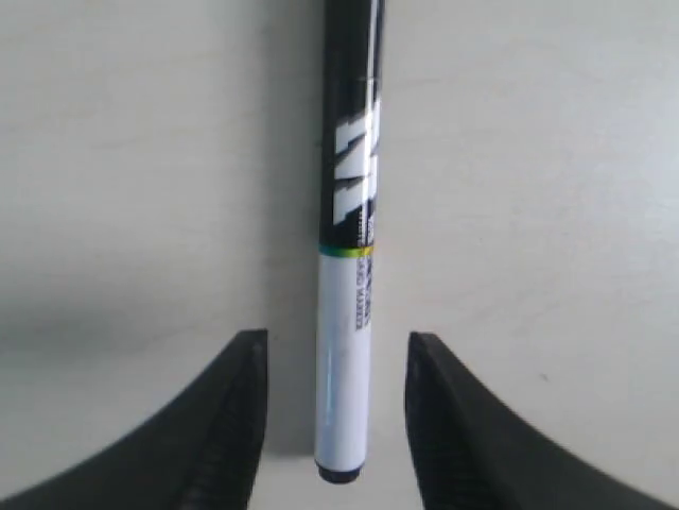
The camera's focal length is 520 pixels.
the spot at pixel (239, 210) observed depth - 0.139 meters
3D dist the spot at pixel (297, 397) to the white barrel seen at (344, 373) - 0.023 meters
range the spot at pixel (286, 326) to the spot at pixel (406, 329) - 0.036 meters
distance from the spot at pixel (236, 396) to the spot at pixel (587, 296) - 0.123 meters
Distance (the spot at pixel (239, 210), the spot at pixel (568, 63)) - 0.099 meters
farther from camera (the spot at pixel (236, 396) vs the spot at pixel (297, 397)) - the spot at pixel (297, 397)
